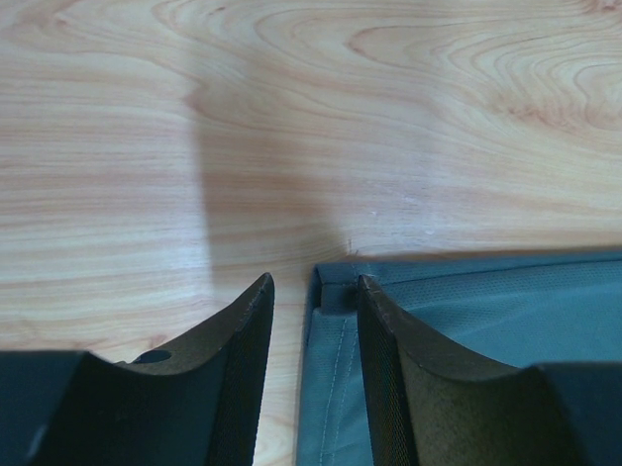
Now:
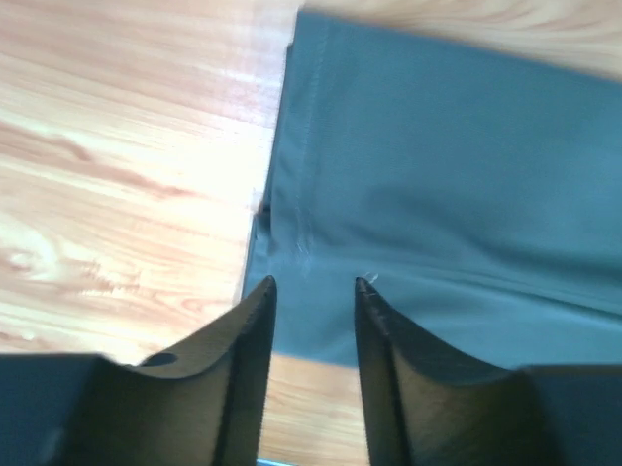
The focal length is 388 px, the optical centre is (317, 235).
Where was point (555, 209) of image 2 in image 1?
out of view
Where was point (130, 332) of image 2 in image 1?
out of view
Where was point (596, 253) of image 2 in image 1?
out of view
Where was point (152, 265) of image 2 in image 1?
out of view
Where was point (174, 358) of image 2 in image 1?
on the gripper
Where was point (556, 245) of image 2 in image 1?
out of view
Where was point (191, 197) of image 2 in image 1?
out of view
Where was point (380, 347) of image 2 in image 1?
on the gripper
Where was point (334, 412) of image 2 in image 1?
out of view
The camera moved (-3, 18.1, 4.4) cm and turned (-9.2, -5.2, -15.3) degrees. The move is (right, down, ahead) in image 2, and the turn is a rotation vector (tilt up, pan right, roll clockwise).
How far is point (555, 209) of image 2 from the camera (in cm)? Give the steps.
Match in image 1: out of view, so can't triangulate
Depth by eye ≈ 20.7 cm
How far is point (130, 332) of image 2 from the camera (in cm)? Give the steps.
Match in image 1: out of view, so can't triangulate
Depth by eye ≈ 28.4 cm
